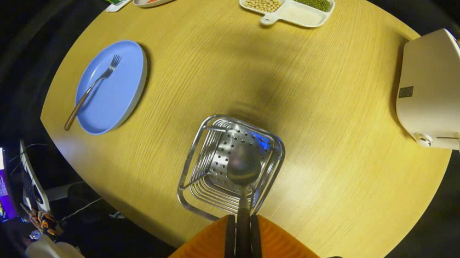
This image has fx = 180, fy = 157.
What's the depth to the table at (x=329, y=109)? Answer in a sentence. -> I'd estimate 216 mm.
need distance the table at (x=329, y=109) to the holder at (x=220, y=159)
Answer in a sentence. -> The distance is about 166 mm.
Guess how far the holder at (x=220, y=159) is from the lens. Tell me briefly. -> About 228 mm from the camera.
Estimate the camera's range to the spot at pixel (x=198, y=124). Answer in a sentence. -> It's roughly 250 mm from the lens.
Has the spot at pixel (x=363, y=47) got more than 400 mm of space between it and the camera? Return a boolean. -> False
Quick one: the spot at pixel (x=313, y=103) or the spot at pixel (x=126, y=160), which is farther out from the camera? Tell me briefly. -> Farther: the spot at pixel (x=126, y=160)
